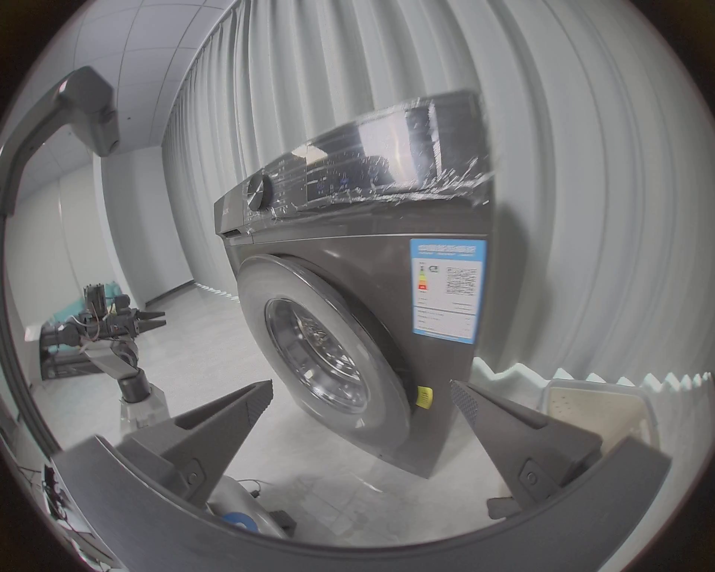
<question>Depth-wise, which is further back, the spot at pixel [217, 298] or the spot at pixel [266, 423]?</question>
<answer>The spot at pixel [217, 298]</answer>
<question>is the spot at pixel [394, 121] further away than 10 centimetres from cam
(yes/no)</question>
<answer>Yes</answer>
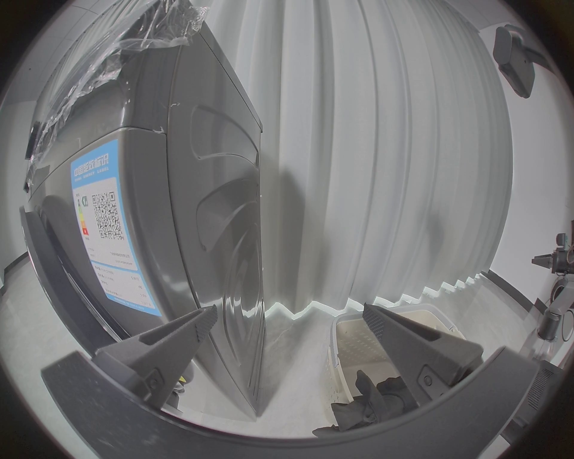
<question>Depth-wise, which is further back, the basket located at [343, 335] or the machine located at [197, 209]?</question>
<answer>The basket</answer>
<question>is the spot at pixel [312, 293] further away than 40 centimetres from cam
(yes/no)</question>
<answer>Yes</answer>
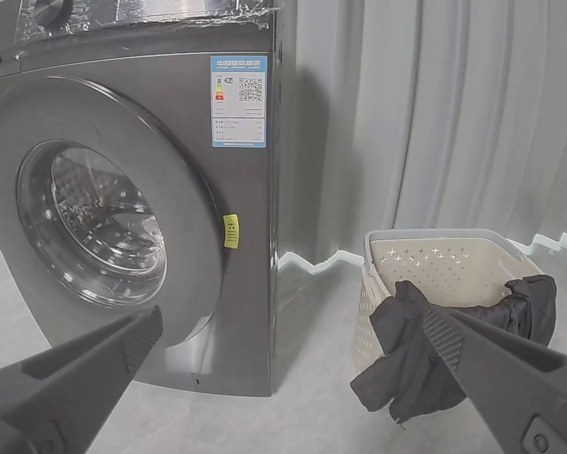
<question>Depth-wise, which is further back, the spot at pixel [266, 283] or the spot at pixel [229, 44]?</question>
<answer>The spot at pixel [266, 283]</answer>
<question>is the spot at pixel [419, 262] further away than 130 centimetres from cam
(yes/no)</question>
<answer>No</answer>
